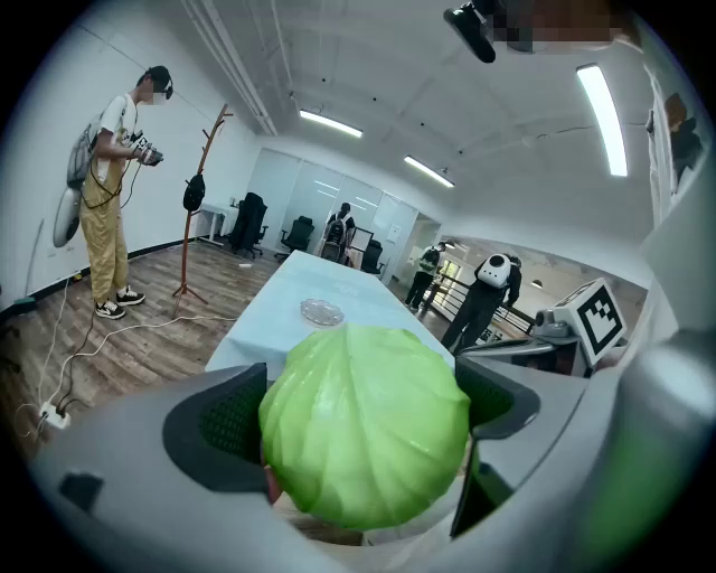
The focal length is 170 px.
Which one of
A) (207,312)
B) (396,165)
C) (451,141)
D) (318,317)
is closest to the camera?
(318,317)

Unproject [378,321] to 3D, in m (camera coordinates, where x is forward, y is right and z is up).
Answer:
(0.714, 0.078, -0.164)

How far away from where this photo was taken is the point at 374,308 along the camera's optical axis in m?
0.84

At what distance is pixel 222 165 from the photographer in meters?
2.23

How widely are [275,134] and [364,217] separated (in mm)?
3056

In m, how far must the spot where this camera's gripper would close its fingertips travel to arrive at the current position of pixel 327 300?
0.64

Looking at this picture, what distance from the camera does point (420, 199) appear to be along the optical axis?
4327 mm

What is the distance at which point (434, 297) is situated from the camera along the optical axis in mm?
4377

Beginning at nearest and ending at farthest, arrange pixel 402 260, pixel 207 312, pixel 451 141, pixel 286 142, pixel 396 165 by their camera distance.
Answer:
pixel 207 312 < pixel 451 141 < pixel 286 142 < pixel 396 165 < pixel 402 260

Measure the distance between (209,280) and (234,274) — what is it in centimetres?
41.1

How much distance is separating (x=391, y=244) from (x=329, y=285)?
13.267ft

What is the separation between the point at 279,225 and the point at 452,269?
494.0 cm

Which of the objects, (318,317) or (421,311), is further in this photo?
(421,311)

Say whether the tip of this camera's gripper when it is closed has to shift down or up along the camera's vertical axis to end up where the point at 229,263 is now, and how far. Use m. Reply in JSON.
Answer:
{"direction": "up", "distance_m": 0.369}

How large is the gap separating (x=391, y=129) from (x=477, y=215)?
2945 mm

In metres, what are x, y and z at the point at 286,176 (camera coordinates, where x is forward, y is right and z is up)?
(3.483, -1.771, 2.592)

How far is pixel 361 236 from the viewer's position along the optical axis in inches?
137.79

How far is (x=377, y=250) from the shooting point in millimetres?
4348

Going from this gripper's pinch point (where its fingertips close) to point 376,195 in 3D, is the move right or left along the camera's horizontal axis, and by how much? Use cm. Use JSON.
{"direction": "right", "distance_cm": 41.0}

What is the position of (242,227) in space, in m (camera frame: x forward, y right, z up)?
(2.522, -2.066, 0.978)

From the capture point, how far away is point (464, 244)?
4.35 metres

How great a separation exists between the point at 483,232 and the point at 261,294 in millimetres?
4526

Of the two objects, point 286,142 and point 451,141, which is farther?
point 286,142

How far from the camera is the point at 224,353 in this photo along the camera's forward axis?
1.097ft

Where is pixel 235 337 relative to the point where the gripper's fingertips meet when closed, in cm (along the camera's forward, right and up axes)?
(23.4, -31.0, -7.7)

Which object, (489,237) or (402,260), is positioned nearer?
(489,237)

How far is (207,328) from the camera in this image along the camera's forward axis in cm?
106.1
